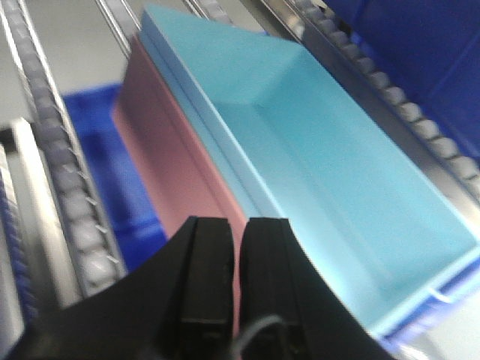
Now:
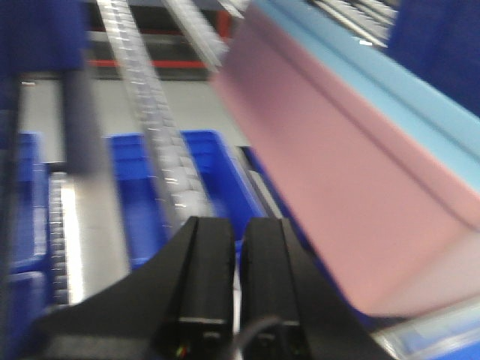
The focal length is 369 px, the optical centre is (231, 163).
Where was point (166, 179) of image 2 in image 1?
[71, 238]
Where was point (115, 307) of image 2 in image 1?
on the gripper
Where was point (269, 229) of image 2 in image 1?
on the gripper
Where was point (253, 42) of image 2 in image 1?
[137, 88]
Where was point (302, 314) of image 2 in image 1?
on the gripper
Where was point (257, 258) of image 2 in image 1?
on the gripper
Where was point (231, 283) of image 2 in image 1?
on the gripper
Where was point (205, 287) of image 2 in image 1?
on the gripper
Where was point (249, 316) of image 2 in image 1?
on the gripper
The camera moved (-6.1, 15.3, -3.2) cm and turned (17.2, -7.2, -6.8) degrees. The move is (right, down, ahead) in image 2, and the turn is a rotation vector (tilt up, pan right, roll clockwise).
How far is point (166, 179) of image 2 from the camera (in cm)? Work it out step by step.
Same point in image 1: (71, 238)
Lens distortion: small
Corrected for the turn = (71, 238) rotated by (-17.2, 7.2, 6.8) degrees = (95, 339)
Disparity in y = 339 - 179 = 160 px
Pixels from centre = 339 - 163 = 176 px
Depth = (focal length × move down - pixels from centre × move ahead) / disparity = (369 × 15.3 - 176 × (-3.2)) / 160 = (5645.7 - (-563.2)) / 160 = 6208.9 / 160 = 38.8 cm
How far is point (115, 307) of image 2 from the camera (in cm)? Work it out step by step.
Same point in image 1: it moves with the camera, so can't triangulate
Estimated depth ≈ 6.5 cm
